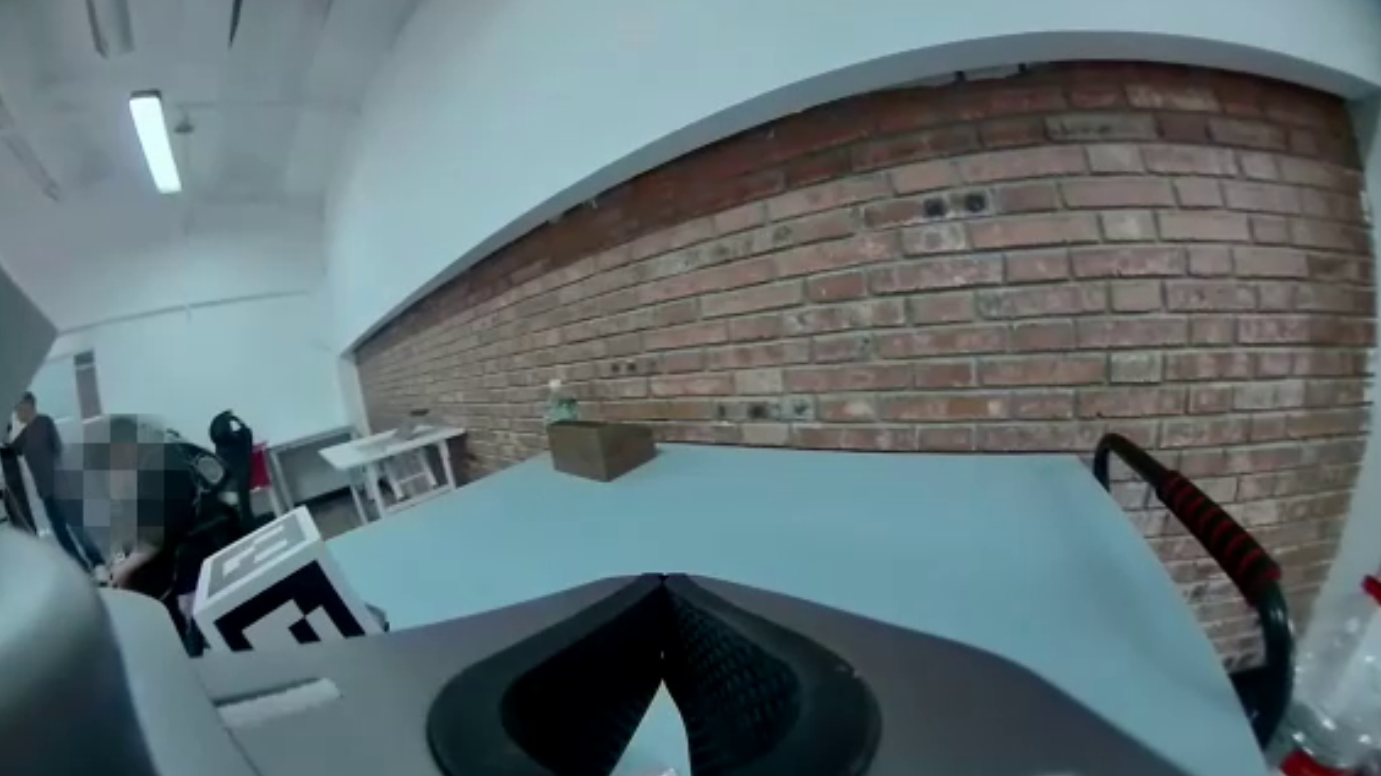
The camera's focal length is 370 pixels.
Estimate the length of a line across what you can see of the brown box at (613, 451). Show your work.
Actual size ≈ 22.9 cm
Opposite edges: (552, 451), (654, 451)
Size in pixels = 654 − 552 = 102 px
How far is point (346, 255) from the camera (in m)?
2.171
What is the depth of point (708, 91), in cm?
55.0
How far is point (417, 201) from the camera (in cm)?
127.1
